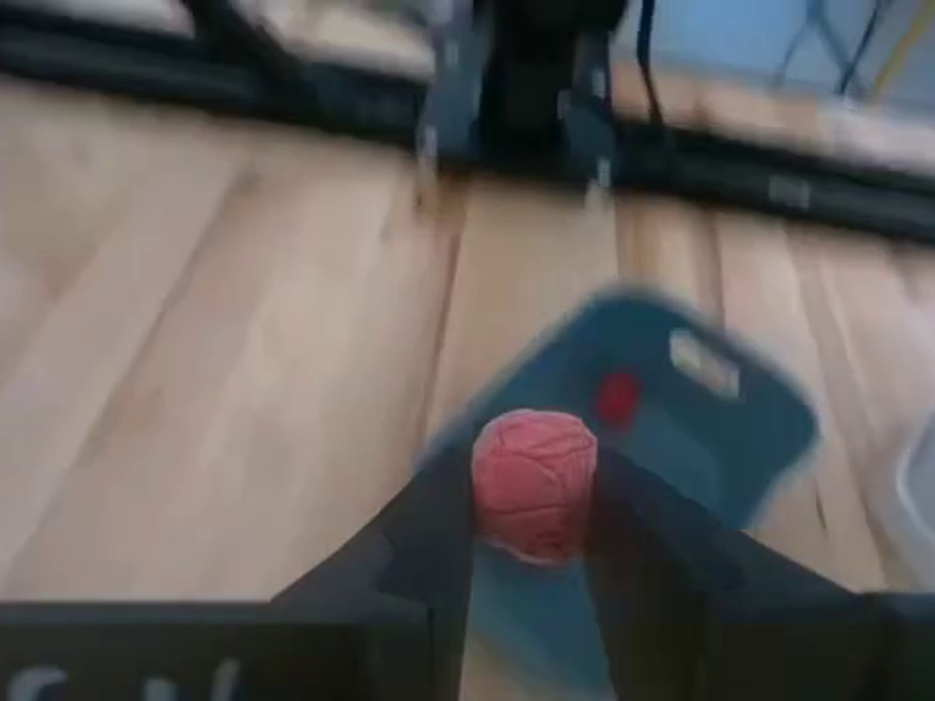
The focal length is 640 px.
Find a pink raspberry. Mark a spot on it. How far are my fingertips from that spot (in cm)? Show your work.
Where the fingertips would meet: at (530, 463), depth: about 10.9 cm
Pink raspberry: at (532, 479), depth: about 9.0 cm
Ahead = object depth - fingertip depth = 9.0 - 10.9 = -1.9 cm
Right of the fingertips: about -0.1 cm
Down from the fingertips: about -0.1 cm
Straight-line distance = sqrt(ahead^2 + right^2 + down^2) = sqrt((-1.9)^2 + (-0.1)^2 + (-0.1)^2) = 1.9 cm
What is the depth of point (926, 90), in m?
2.521
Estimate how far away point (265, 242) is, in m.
0.343
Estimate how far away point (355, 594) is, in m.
0.058
